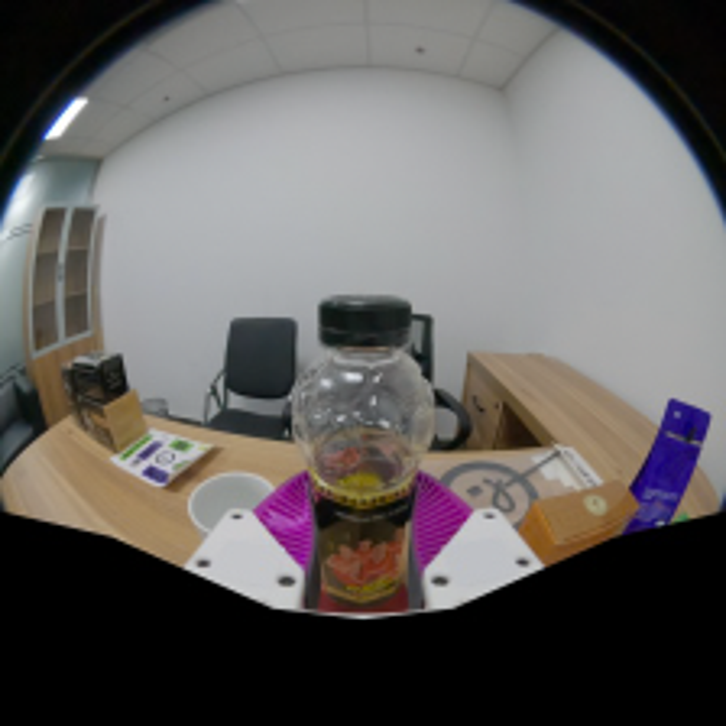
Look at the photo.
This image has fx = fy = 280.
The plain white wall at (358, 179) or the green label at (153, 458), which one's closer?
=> The green label.
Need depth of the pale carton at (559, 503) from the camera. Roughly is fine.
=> 0.2 meters.
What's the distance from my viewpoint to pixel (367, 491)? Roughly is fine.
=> 0.1 meters.
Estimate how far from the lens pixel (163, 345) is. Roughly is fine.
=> 1.6 meters.
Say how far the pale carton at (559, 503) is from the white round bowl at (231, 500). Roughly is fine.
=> 0.3 meters.
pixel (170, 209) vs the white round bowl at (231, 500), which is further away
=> Pixel (170, 209).
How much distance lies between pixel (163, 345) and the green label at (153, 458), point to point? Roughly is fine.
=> 1.7 meters.
